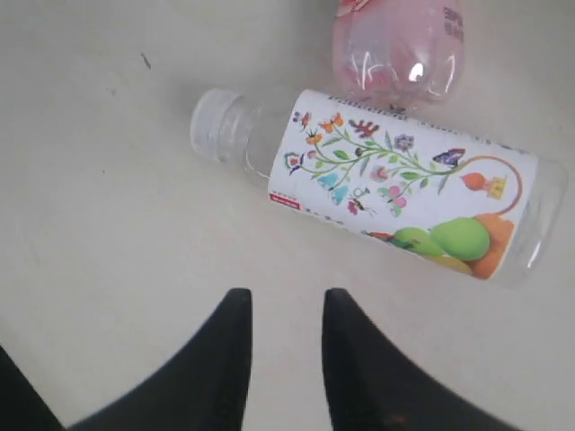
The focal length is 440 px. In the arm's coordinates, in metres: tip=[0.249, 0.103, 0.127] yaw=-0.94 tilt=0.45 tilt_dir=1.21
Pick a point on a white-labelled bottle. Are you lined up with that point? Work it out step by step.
White-labelled bottle: pixel (238, 129)
Going straight down, the gripper lands at: (346, 260)
Gap right in the image ≈ -0.055 m
Gap up in the image ≈ 0.072 m
Image right, in the arm's axes = (cos(yaw), sin(yaw)) = (cos(-0.94), sin(-0.94)) = (0.590, -0.808)
Image up, in the arm's axes = (-sin(yaw), cos(yaw)) = (0.808, 0.590)
Move = gap right * image right + gap up * image up = -0.055 * (0.590, -0.808) + 0.072 * (0.808, 0.590) = (0.026, 0.087) m
New position = tip + move = (0.249, 0.103) + (0.026, 0.087) = (0.275, 0.190) m
Distance to move = sqrt(0.026^2 + 0.087^2) = 0.091 m
Lined up (within 0.02 m)? 0.091 >= 0.02, so no
